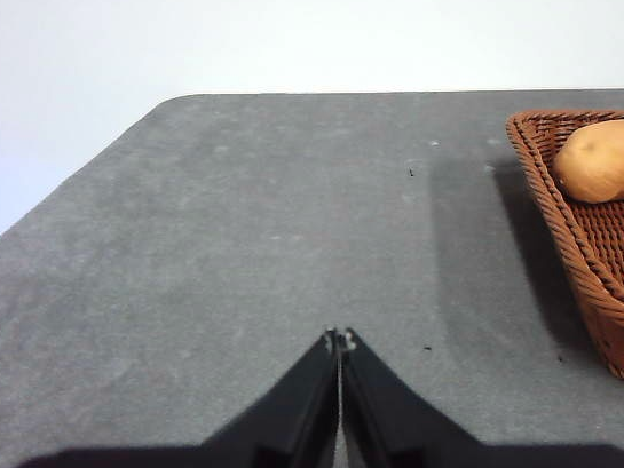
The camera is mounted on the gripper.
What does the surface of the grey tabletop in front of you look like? It has a mottled, slightly speckled grey finish with a few small dark marks.
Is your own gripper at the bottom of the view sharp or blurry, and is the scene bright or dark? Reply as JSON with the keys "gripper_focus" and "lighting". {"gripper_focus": "blurry", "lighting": "bright"}
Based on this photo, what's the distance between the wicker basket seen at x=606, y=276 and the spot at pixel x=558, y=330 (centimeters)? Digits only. 7.3
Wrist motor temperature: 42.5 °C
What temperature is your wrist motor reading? My wrist motor is reading 42.5 °C.
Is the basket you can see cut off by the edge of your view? Yes, on the right side.
